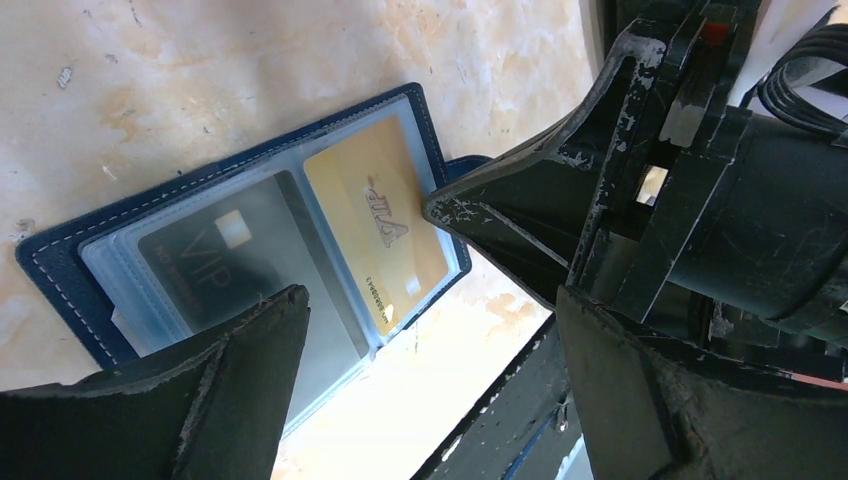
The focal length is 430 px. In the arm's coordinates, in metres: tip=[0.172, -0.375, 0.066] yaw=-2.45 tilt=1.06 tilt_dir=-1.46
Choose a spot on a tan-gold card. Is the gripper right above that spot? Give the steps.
Tan-gold card: at (363, 179)
Where the gripper would land: (358, 282)
Error right in the image: about 0.002 m
Error up in the image: about 0.043 m
Image right, in the arm's axes = (cos(yaw), sin(yaw)) = (cos(-2.45), sin(-2.45)) = (-0.770, -0.638)
Image up, in the arm's axes = (-sin(yaw), cos(yaw)) = (0.638, -0.770)
Move = error right * image right + error up * image up = 0.002 * (-0.770, -0.638) + 0.043 * (0.638, -0.770) = (0.026, -0.034) m
Goal = tip + move = (0.172, -0.375) + (0.026, -0.034) = (0.198, -0.409) m
Distance to move = sqrt(0.026^2 + (-0.034)^2) = 0.043 m
Lined up (within 0.02 m)? 0.043 >= 0.02, so no
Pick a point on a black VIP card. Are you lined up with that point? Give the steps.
Black VIP card: at (207, 252)
Where the gripper would land: (358, 282)
Error right in the image: about -0.059 m
Error up in the image: about 0.016 m
Image right, in the arm's axes = (cos(yaw), sin(yaw)) = (cos(-2.45), sin(-2.45)) = (-0.770, -0.638)
Image up, in the arm's axes = (-sin(yaw), cos(yaw)) = (0.638, -0.770)
Move = error right * image right + error up * image up = -0.059 * (-0.770, -0.638) + 0.016 * (0.638, -0.770) = (0.056, 0.025) m
Goal = tip + move = (0.172, -0.375) + (0.056, 0.025) = (0.228, -0.350) m
Distance to move = sqrt(0.056^2 + 0.025^2) = 0.061 m
Lined up (within 0.02 m)? 0.061 >= 0.02, so no
